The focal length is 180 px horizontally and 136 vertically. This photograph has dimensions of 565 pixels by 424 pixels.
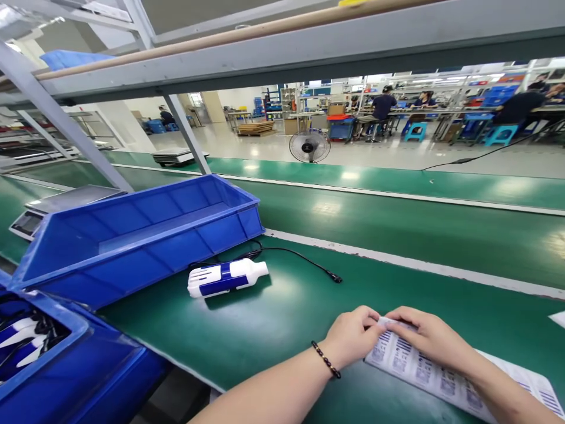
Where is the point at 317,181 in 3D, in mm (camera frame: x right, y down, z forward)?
(921, -1053, 4750)

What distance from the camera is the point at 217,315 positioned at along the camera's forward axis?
40.9 centimetres

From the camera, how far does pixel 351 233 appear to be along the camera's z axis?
1.01 meters

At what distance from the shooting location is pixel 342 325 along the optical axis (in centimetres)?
30.1

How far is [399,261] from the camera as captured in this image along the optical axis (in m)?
0.48

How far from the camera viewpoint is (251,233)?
59.3 centimetres

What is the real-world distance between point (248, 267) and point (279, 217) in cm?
87.2

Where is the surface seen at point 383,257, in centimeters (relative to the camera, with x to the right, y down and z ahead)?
(28.1, 16.8, 49.6)

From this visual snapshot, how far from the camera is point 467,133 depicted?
11.023 ft

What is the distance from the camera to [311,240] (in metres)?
0.57

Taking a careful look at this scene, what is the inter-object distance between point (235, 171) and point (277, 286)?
5.85 meters

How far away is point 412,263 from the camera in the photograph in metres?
0.47

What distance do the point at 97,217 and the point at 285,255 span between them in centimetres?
62.5

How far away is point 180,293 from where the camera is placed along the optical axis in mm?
483

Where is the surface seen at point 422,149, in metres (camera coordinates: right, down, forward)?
(3.619, -2.154, 4.590)

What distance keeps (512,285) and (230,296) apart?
65.5 centimetres
